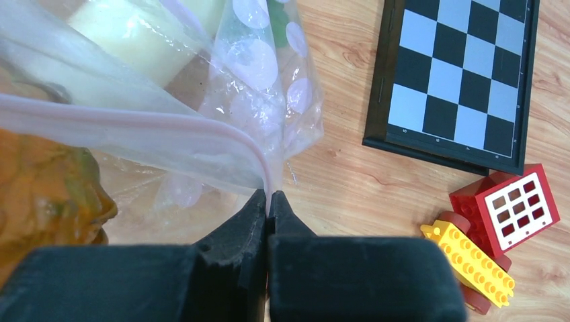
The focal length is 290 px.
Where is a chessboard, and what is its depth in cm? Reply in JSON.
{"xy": [450, 103], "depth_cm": 26.3}
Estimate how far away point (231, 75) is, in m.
0.189
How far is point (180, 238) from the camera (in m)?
0.230
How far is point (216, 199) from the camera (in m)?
0.239
